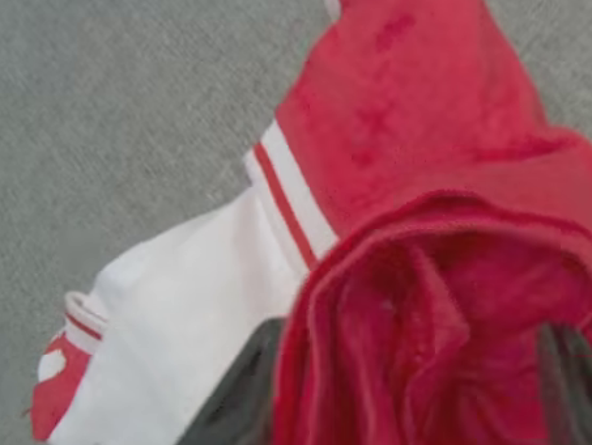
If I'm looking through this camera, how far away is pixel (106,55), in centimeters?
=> About 23.7 centimeters.
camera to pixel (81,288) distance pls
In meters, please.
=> About 0.218 meters.
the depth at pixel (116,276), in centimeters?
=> About 16.2 centimeters.
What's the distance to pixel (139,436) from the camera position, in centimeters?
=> About 17.0 centimeters.
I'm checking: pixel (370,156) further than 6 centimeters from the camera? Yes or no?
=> Yes.
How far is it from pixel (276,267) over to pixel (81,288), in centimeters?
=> About 9.3 centimeters.
